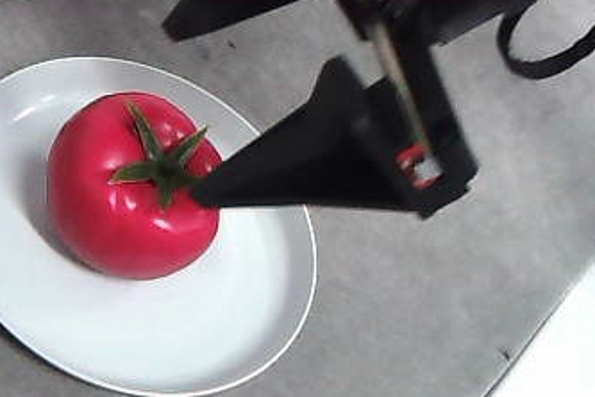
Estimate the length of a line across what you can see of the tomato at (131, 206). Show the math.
Real size ≈ 8.4 cm
Edges: (130, 278), (135, 92)
Size in pixels = √((135 − 130)² + (278 − 92)²) = 186 px
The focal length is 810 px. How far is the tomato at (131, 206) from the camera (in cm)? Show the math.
Depth = focal length × real size ÷ size in pixels = 810 × 8.4 ÷ 186 = 36.6 cm
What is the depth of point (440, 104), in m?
0.266
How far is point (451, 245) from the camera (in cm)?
50.9
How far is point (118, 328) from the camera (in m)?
0.379
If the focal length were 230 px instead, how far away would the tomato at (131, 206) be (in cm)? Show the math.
Depth = focal length × real size ÷ size in pixels = 230 × 8.4 ÷ 186 = 10.4 cm
